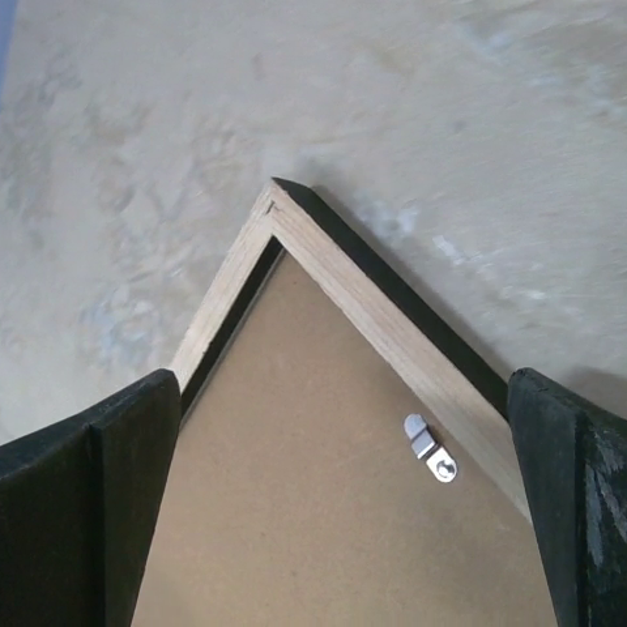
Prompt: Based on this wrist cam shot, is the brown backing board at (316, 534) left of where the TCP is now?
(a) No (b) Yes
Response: (b) Yes

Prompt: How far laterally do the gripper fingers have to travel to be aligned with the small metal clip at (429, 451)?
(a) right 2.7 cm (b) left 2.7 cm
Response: (a) right 2.7 cm

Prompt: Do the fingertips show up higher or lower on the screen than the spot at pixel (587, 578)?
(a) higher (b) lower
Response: (a) higher

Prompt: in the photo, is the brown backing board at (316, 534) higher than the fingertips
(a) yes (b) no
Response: (b) no

